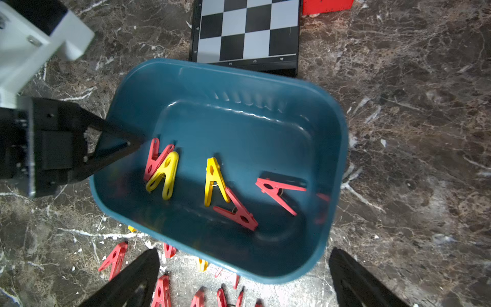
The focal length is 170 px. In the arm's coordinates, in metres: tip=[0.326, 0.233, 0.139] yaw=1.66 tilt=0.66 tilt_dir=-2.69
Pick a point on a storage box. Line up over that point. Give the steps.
Storage box: pixel (239, 127)
Where the gripper would land: (269, 218)
Offset right in the picture: about -0.038 m
Offset up in the picture: about 0.108 m
Picture right, in the arm's axes = (cos(yaw), sin(yaw)) = (cos(1.66), sin(1.66)) = (-0.089, 0.996)
Picture up, in the arm's axes = (-sin(yaw), cos(yaw)) = (-0.996, -0.089)
Move = offset right * picture right + offset up * picture up = -0.038 * (-0.089, 0.996) + 0.108 * (-0.996, -0.089) = (-0.104, -0.047) m
New position = tip + move = (0.326, 0.233) + (-0.104, -0.047) = (0.222, 0.186) m
Length of the move = sqrt((-0.104)^2 + (-0.047)^2) = 0.114 m
Lined up before moving (within 0.02 m)? 0.114 >= 0.02, so no
